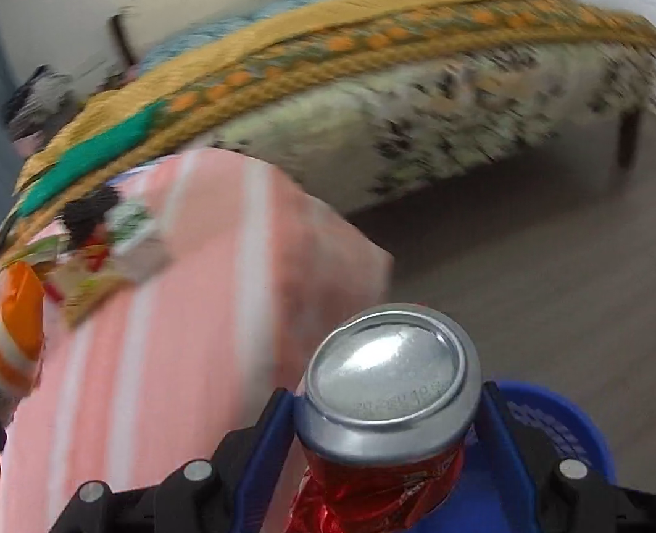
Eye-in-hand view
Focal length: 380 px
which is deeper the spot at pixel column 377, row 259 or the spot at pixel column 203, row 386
The spot at pixel column 377, row 259.

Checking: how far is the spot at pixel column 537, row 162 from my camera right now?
40.2 inches.

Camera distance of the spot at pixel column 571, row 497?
2.1 inches.

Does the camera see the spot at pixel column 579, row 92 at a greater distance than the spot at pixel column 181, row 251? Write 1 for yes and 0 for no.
1

